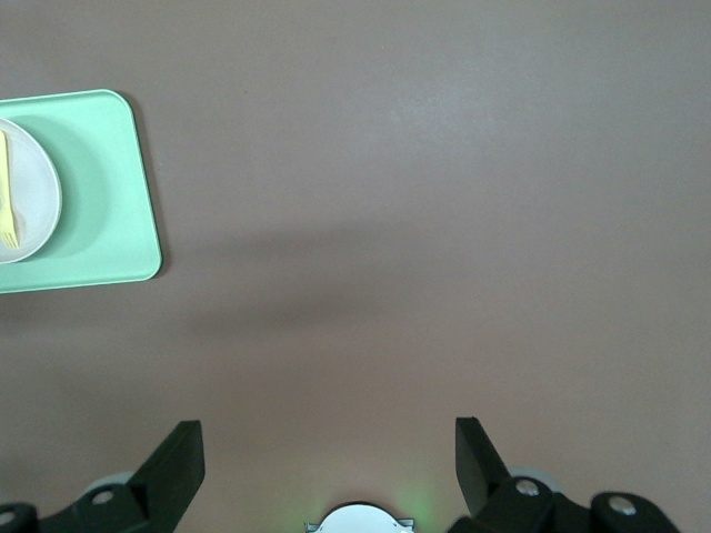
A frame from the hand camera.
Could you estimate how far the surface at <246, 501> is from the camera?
0.731 m
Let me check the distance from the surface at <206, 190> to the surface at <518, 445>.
0.619 m
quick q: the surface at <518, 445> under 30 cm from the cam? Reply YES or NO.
NO
